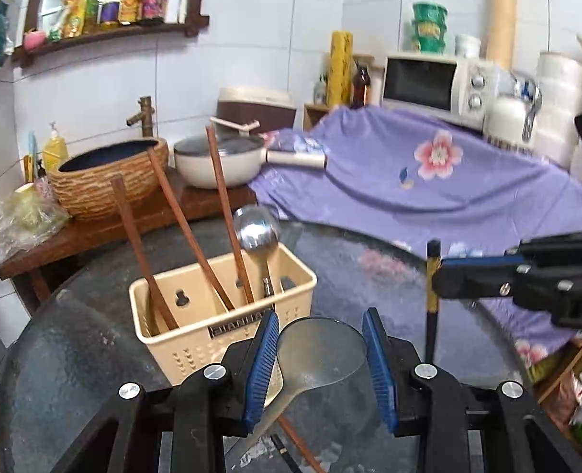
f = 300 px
Input: Please tell me the depth of the translucent spoon at (322, 349) as seen from the camera.
[a] 5 cm
[b] 12 cm
Output: b
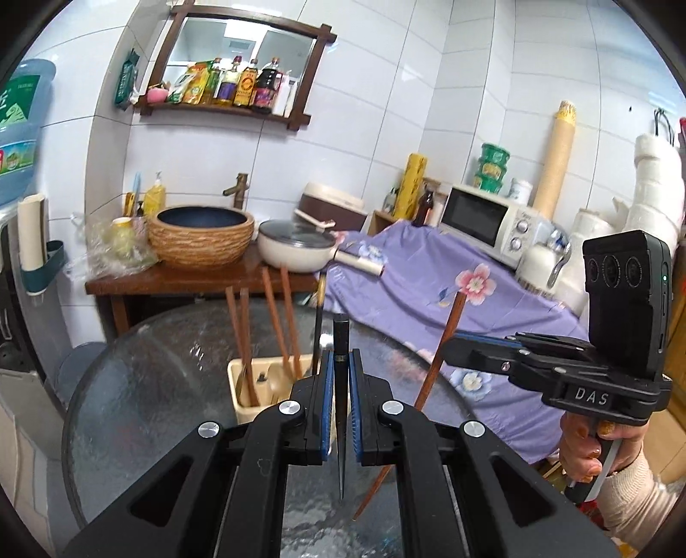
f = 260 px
Input: Please tell me the depth of the wooden counter at (172, 283) as seen from the camera.
[a] 65 cm
[b] 104 cm
Output: a
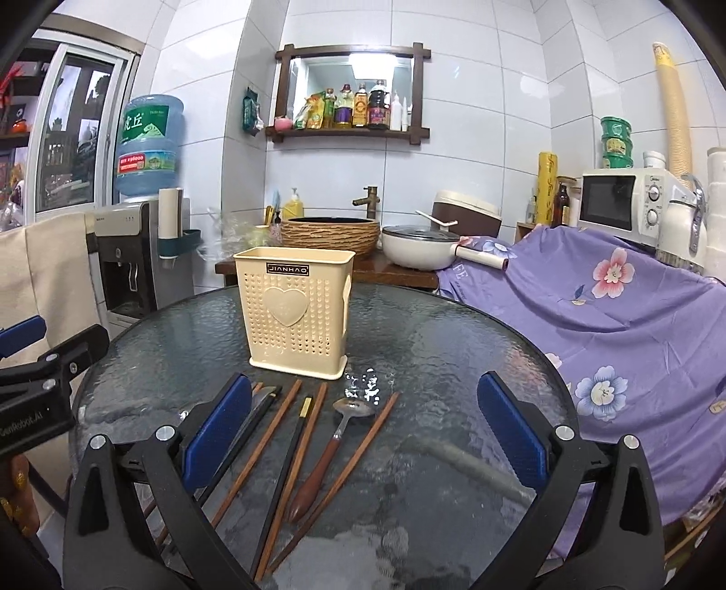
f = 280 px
Input: Please tell me the depth of the wooden-handled spoon at (333, 449) as seen from the camera.
[a] 10 cm
[b] 23 cm
Output: b
